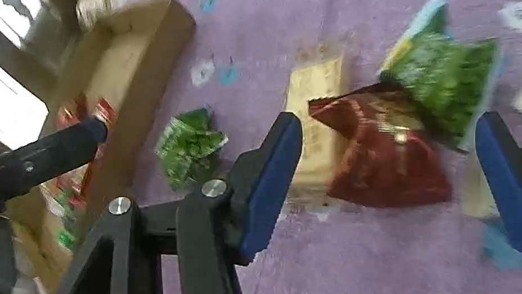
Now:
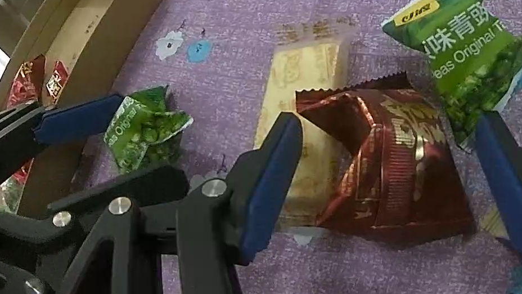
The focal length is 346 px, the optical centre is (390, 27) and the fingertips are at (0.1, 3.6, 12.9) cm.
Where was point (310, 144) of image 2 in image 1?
[323, 140]
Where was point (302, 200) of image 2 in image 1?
[318, 185]
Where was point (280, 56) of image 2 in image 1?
[296, 73]
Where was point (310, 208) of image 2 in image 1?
[323, 189]
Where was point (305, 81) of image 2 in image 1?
[316, 92]
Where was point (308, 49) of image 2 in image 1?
[317, 66]
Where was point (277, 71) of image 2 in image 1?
[294, 86]
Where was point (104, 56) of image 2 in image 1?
[145, 89]
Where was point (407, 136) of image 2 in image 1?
[390, 126]
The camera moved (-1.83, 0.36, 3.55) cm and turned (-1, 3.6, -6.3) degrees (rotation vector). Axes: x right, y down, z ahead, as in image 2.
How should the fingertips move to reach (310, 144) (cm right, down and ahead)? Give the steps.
Same point in image 1: (323, 140)
Lens distortion: small
Without the rotation = (323, 140) rotated by (1, -3.6, 6.3) degrees = (289, 126)
Shift in x = 289 - 310 = -21 px
Pixels from centre = 289 - 390 = -101 px
Depth = (focal length · move right - pixels from centre · move ahead) / shift = (346 · (-1.83) - (-101) · 3.55) / (-21) = (-633.18 - (-358.55)) / (-21) = -274.63 / (-21) = 13.1 cm
Right of the camera ≈ -3.2 cm
Down from the camera ≈ 4.7 cm
Offset = (right, down, depth) - fingertips = (-3.2, 4.7, 13.1) - (0.1, 3.6, 12.9) = (-3.3, 1.1, 0.2) cm
If I closed now, would that point be between the fingertips? maybe
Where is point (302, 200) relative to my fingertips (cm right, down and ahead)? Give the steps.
Same point in image 1: (318, 185)
Lens distortion: too large to triangulate
Depth ≈ 11.2 cm
Right of the camera ≈ -3.2 cm
Down from the camera ≈ 6.3 cm
Offset = (right, down, depth) - fingertips = (-3.2, 6.3, 11.2) - (0.1, 3.6, 12.9) = (-3.3, 2.7, -1.7) cm
If I closed now, would that point be between the fingertips? no
